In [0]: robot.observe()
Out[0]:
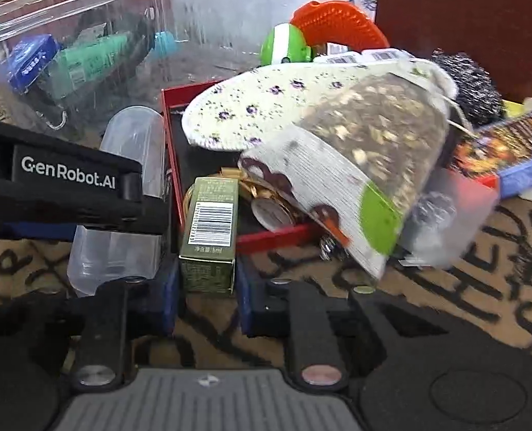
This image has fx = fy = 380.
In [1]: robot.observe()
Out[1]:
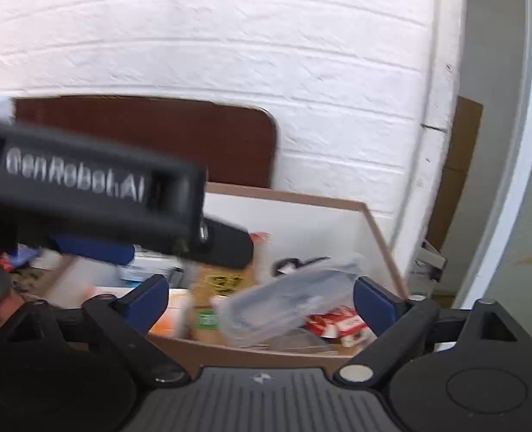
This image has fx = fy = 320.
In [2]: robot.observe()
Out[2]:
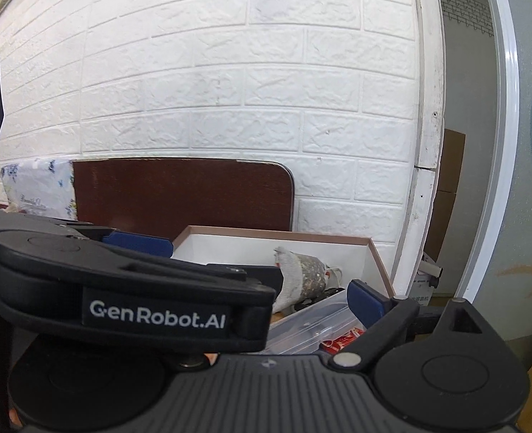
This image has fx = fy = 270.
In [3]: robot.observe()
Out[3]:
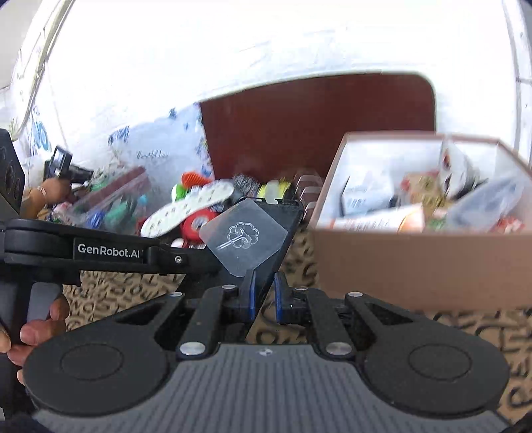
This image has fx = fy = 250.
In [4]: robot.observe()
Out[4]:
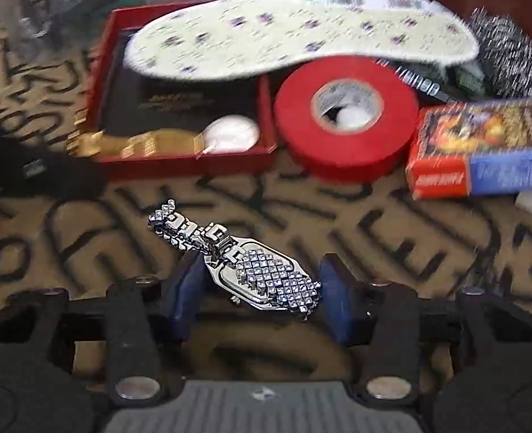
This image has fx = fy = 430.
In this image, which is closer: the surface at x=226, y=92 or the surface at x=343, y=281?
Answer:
The surface at x=343, y=281
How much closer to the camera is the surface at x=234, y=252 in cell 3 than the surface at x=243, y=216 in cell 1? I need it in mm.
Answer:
262 mm
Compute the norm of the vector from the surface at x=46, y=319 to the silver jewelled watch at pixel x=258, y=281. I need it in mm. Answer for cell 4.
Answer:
Approximately 83 mm
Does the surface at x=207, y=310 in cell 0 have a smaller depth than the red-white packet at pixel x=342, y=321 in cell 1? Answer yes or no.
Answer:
Yes
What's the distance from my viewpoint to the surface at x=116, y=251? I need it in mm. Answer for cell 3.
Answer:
Approximately 156 mm
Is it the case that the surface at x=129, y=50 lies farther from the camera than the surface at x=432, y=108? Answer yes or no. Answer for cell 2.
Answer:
Yes
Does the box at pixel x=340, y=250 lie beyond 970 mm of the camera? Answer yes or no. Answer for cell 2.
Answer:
No
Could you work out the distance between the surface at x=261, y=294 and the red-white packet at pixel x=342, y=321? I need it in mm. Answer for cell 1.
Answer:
Approximately 95 mm
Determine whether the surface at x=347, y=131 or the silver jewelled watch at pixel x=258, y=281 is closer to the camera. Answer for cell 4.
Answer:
The silver jewelled watch at pixel x=258, y=281
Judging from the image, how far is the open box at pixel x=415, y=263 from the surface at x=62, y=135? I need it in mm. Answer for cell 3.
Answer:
Approximately 1502 mm
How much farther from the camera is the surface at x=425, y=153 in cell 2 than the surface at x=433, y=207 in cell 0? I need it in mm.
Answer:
186 mm
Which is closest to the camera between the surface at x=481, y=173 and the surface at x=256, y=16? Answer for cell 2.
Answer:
The surface at x=256, y=16
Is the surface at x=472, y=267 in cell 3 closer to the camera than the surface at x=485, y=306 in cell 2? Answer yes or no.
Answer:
Yes
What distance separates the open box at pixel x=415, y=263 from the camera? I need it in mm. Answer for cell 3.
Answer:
Approximately 182 mm
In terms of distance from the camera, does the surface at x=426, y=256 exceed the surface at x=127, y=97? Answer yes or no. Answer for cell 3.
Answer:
No
